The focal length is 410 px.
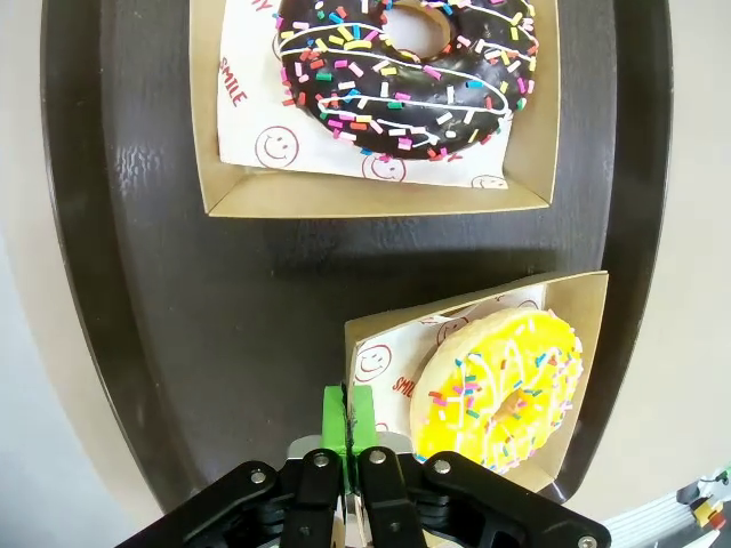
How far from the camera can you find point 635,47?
0.151 metres

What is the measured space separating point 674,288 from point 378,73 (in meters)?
0.246

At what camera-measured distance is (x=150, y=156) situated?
0.170 metres

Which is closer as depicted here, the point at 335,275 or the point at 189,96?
the point at 189,96

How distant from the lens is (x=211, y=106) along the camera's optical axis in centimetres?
14.0

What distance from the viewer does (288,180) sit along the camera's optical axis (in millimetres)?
162

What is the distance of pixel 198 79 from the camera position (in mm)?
131

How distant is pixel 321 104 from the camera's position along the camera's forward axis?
0.130m

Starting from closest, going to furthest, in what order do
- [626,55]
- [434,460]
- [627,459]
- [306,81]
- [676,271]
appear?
[434,460], [306,81], [626,55], [676,271], [627,459]

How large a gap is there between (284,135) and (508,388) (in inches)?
5.53

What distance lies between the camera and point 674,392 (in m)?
0.265

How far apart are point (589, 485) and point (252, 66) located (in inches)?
15.41

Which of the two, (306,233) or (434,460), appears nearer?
(434,460)

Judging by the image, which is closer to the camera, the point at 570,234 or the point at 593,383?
the point at 570,234

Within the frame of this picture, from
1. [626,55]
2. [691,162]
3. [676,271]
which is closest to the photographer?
[626,55]

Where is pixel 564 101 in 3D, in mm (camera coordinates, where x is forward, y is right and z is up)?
(174, 102, 90)

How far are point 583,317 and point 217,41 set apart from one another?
209mm

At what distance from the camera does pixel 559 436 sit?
8.30 inches

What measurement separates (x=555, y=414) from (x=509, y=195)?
0.107 meters

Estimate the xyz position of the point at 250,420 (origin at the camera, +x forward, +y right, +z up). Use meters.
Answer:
(0.231, -0.063, -0.082)

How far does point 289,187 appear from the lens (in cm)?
15.9

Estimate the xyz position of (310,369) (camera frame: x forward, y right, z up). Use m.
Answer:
(0.219, -0.026, -0.047)
